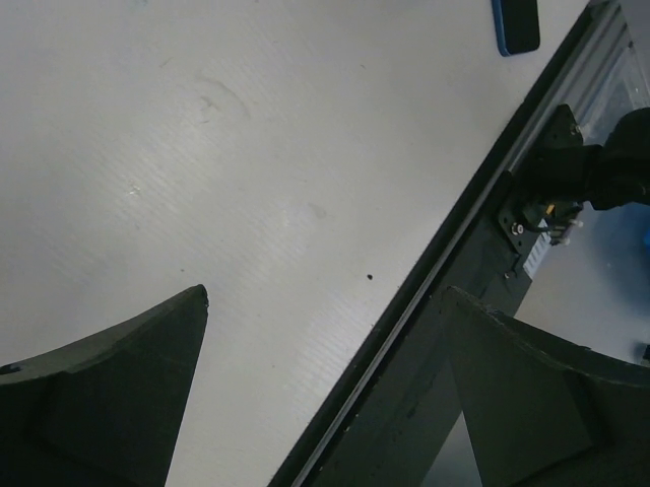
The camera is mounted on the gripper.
From where this photo was taken, how far away is the point at (52,324)?
(A) 13.3 cm
(B) 23.7 cm
B
Quick one: how much further out is the point at (635,158) than the point at (240,53)?
(A) 7.7 cm
(B) 1.6 cm
(C) 16.6 cm
(D) 3.5 cm
A
Guess how far the point at (143,296) is from the lens.
(A) 26.3 cm
(B) 9.5 cm
(C) 15.8 cm
A
What is the depth value of the point at (262,17)?
(A) 29.0 cm
(B) 49.7 cm
A
I'm checking: the point at (169,99) further than 10 cm from the camera?
(A) No
(B) Yes
B
From this vantage point, how far off is the point at (234,451)?
(A) 16.8 cm
(B) 30.6 cm
B
How far is it from the point at (52,324) over to the point at (240,53)?
(A) 32.2 cm
(B) 14.6 cm
(C) 21.7 cm
C
How much distance lies between the point at (262,17) and the point at (143,296), point to point?
(A) 10.3 cm
(B) 7.1 cm
(C) 14.9 cm
(D) 21.6 cm
D
